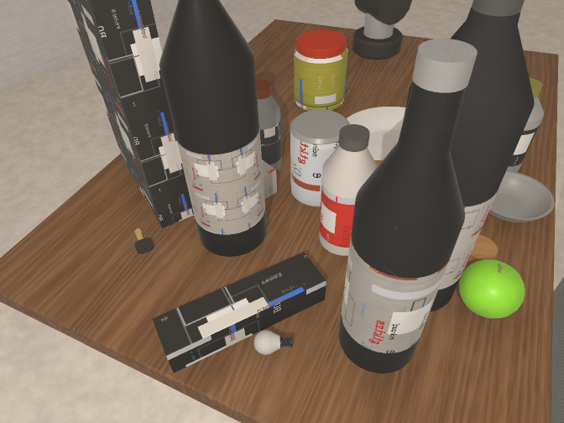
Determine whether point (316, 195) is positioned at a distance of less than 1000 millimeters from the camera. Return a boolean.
True

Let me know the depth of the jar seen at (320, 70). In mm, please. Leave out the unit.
696

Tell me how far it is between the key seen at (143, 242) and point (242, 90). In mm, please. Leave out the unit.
257

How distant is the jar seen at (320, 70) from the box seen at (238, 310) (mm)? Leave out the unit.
434

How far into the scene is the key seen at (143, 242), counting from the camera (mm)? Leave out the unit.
542

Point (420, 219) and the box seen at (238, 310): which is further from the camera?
box seen at (238, 310)

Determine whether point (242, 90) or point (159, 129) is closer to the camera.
point (242, 90)

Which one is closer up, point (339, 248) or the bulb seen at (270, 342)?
bulb seen at (270, 342)

